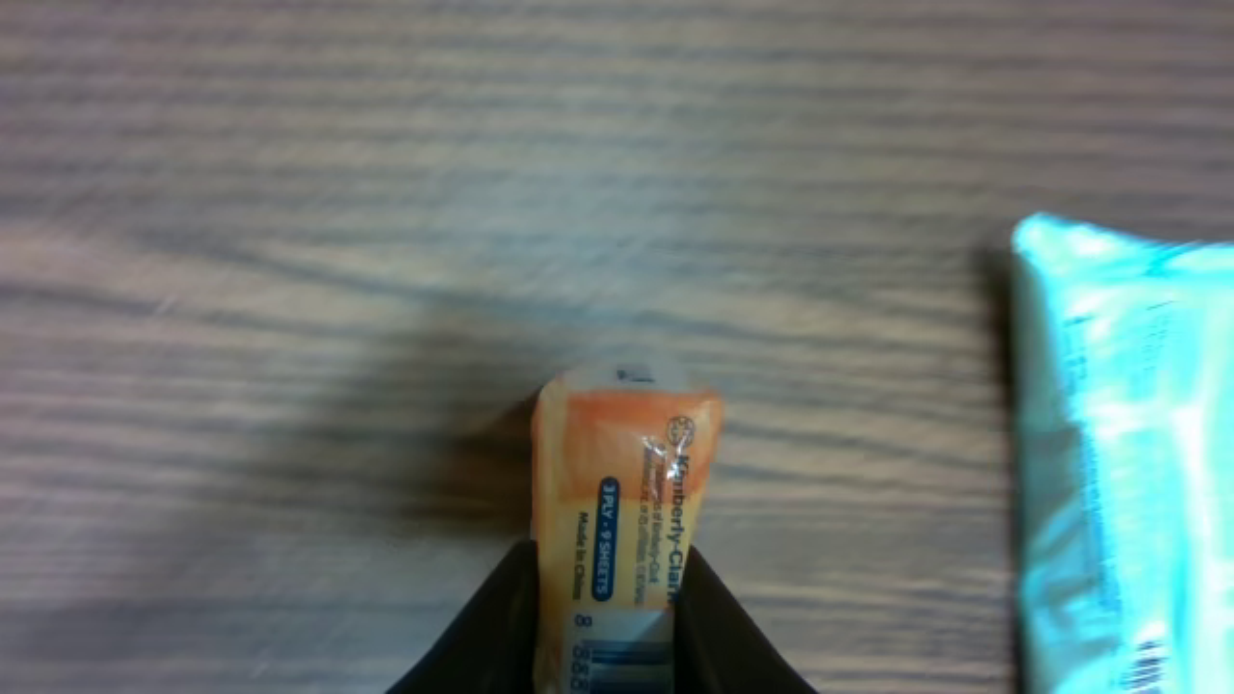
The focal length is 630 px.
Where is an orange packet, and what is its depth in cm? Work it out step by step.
Location: (627, 417)
Edge pixels: (533, 528), (693, 528)
Span in pixels = 693 - 533 = 160 px
Actual span: about 2.0 cm
Distance from the camera = focal length * actual span / span in pixels = 630 * 2.0 / 160 = 7.9 cm
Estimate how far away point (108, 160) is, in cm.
12.4
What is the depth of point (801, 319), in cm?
14.9
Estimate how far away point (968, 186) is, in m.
0.160
